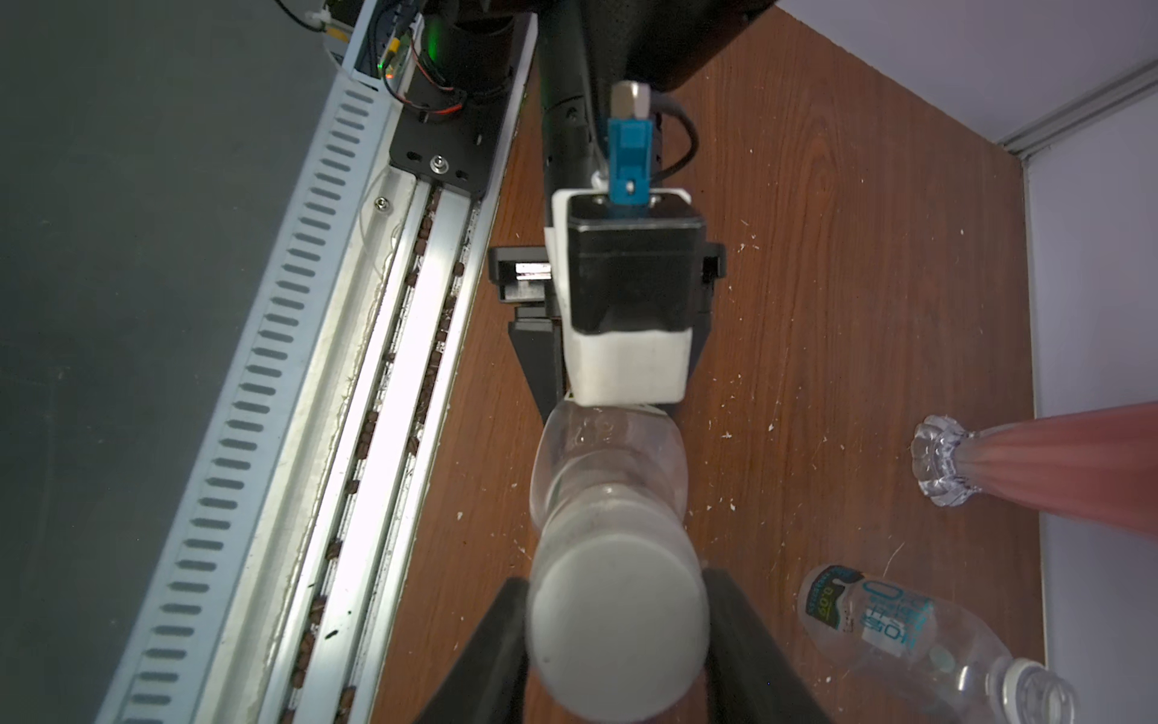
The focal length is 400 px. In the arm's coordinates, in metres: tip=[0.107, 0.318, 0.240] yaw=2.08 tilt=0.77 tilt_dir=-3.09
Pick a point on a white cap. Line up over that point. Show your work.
White cap: pixel (618, 627)
Where the gripper would land: (601, 596)
Offset right in the picture: about -0.003 m
Offset up in the picture: about -0.001 m
Picture right, in the arm's axes = (cos(yaw), sin(yaw)) = (cos(2.08), sin(2.08)) = (-0.487, 0.873)
Picture up, in the arm's axes = (-sin(yaw), cos(yaw)) = (-0.873, -0.487)
Move = offset right * picture right + offset up * picture up = -0.003 * (-0.487, 0.873) + (-0.001) * (-0.873, -0.487) = (0.002, -0.002) m
New position = tip + move = (0.107, 0.318) + (0.002, -0.002) = (0.109, 0.316) m
Length of the move = sqrt(0.002^2 + (-0.002)^2) = 0.003 m
Lined up to begin with (within 0.02 m)? 0.003 < 0.02, so yes
